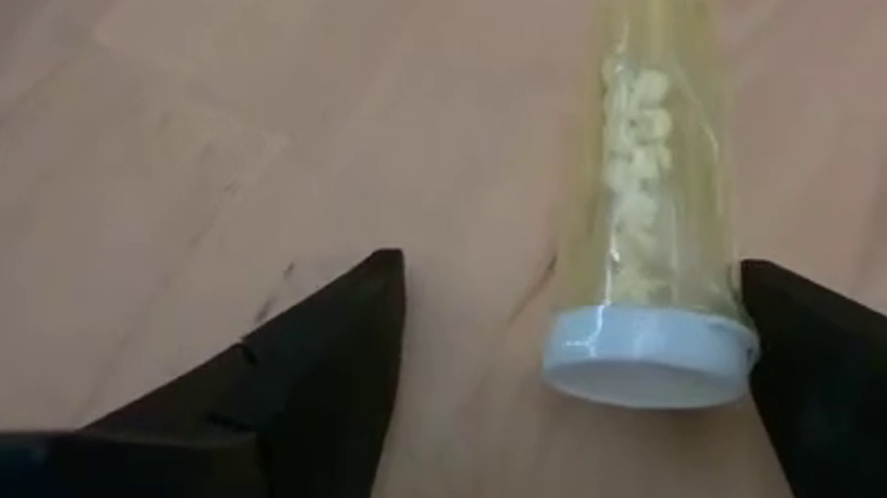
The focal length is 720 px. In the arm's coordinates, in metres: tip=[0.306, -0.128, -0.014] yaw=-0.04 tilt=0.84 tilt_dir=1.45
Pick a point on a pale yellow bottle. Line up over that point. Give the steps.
Pale yellow bottle: pixel (647, 195)
Where the gripper would land: (568, 304)
Offset right in the picture ≈ 0.008 m
Offset up in the picture ≈ 0.009 m
Picture right, in the arm's axes = (cos(yaw), sin(yaw)) = (cos(-0.04), sin(-0.04)) = (0.999, -0.040)
Picture up, in the arm's axes = (-sin(yaw), cos(yaw)) = (0.040, 0.999)
Move = offset right × picture right + offset up × picture up = 0.008 × (0.999, -0.040) + 0.009 × (0.040, 0.999) = (0.008, 0.009) m
New position = tip + move = (0.306, -0.128) + (0.008, 0.009) = (0.314, -0.119) m
Length of the move = √(0.008² + 0.009²) = 0.012 m
Already lined up (within 0.02 m)? 0.012 < 0.02, so yes
